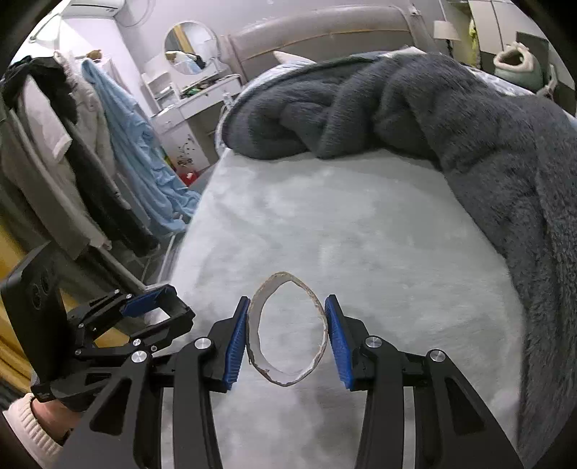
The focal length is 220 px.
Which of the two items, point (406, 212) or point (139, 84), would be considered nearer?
point (406, 212)

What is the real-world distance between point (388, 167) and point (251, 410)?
34.5 cm

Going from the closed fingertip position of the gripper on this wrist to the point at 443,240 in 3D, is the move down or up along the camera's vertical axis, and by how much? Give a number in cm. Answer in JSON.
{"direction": "up", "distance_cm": 3.9}

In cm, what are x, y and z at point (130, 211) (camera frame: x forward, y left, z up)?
(62.9, 54.9, 11.0)

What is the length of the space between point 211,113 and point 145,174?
866 mm

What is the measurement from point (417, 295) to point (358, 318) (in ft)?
0.181

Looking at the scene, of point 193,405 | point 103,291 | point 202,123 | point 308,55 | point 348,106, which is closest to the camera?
point 193,405

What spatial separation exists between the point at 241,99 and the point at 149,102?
5.233ft

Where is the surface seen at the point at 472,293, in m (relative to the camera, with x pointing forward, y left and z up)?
(0.139, -0.161, -0.044)

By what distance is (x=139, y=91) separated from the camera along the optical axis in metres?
1.203

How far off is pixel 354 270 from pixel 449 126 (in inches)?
7.91

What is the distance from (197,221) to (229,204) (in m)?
0.078

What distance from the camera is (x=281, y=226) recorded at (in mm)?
280

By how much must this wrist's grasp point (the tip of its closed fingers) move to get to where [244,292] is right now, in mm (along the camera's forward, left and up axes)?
(97, 46, -15)

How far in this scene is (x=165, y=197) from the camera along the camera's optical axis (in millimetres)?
1093

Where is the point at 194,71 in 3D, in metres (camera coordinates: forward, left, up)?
(1.287, 0.761, 1.403)

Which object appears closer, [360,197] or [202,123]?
[360,197]

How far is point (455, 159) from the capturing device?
196 mm

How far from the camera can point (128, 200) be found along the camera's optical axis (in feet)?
3.171

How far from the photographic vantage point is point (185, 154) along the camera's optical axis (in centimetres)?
154.4

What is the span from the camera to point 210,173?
58.74 inches

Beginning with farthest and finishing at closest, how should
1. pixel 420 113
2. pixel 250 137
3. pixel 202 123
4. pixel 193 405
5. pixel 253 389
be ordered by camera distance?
pixel 202 123 > pixel 250 137 > pixel 420 113 > pixel 253 389 > pixel 193 405

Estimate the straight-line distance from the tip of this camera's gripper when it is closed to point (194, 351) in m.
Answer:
0.070

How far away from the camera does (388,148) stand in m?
0.336

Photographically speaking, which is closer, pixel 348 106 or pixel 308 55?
pixel 348 106

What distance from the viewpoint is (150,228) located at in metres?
1.124

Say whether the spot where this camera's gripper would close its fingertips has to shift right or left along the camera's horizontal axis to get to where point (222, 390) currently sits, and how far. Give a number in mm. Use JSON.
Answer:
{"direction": "left", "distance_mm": 24}
